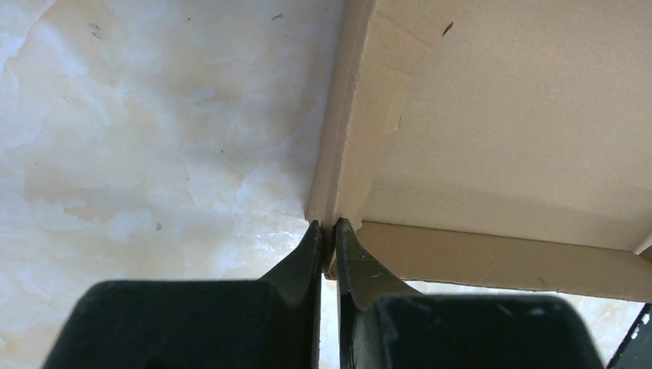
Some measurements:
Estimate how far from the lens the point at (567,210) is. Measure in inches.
~9.2 in
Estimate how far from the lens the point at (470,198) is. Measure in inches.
~8.6 in
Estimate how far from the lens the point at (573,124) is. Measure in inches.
~8.2 in
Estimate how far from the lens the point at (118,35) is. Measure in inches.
~6.1 in
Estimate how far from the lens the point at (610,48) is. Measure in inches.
~7.7 in
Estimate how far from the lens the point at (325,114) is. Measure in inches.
~7.2 in
